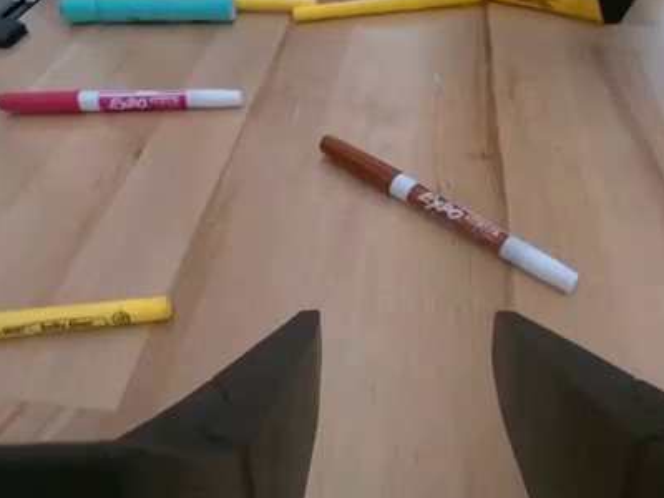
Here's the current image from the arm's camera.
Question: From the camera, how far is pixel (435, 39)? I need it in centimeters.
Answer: 35cm.

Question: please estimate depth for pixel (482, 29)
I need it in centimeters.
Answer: 36cm.

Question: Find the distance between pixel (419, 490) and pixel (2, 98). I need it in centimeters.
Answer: 30cm.

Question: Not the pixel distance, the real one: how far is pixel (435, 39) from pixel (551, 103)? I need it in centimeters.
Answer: 10cm.

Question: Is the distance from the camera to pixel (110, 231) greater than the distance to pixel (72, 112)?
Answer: No.

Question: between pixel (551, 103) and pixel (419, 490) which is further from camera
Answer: Pixel (551, 103).

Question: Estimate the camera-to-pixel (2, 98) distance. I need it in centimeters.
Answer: 30cm.

